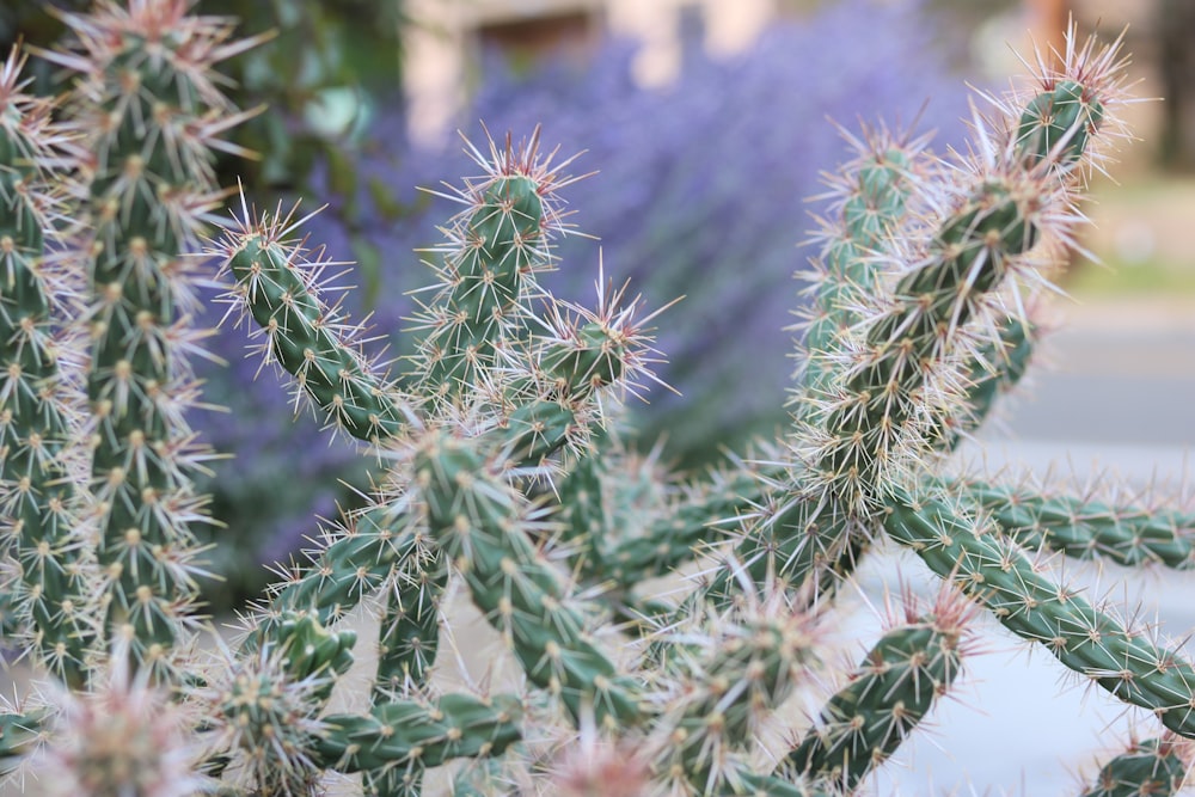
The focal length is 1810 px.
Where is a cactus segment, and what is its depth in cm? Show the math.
Position in the image: (518, 584)
Edge pixels: (424, 446), (618, 725)
Apparent size = √((618 - 424)² + (725 - 446)²) = 340 px
Real size ≈ 11.0 cm
Depth = focal length · real size / apparent size = 1810 · 11.0 / 340 = 58.6 cm
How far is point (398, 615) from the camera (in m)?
0.700
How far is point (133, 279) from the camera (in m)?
0.577
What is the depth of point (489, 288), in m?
0.743
